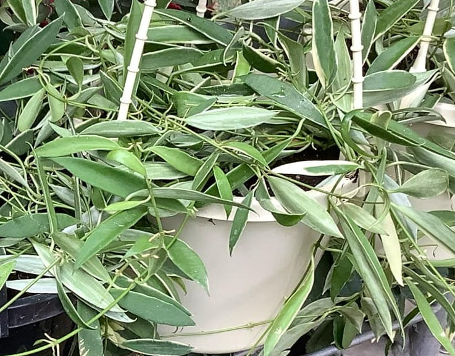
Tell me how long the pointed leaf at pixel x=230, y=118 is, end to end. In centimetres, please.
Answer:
Roughly 8cm.
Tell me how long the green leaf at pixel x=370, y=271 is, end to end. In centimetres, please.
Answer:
Roughly 12cm.
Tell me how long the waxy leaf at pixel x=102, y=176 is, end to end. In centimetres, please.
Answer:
Roughly 8cm.
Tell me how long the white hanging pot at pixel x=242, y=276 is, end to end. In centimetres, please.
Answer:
Roughly 21cm.
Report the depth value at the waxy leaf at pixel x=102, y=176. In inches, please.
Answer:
Roughly 28in.
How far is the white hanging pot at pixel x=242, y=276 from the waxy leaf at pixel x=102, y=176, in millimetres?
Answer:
Roughly 179mm.
